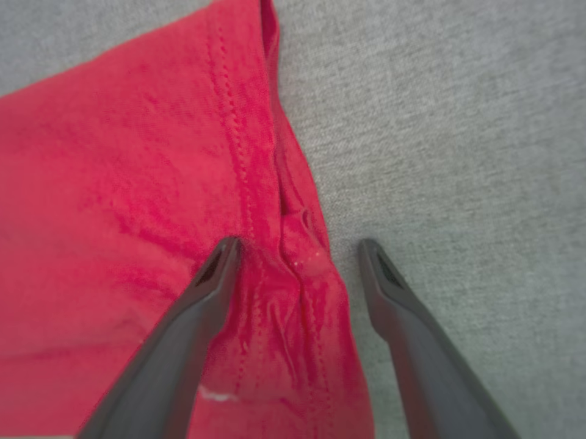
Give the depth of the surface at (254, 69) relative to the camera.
8.8 centimetres
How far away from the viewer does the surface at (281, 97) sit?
9.4 centimetres
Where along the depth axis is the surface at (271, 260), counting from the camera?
9.8 centimetres
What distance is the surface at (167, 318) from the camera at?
7.1 centimetres
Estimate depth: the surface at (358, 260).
9.7 centimetres
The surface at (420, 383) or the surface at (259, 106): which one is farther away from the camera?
The surface at (259, 106)
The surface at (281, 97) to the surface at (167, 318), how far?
7.2 centimetres
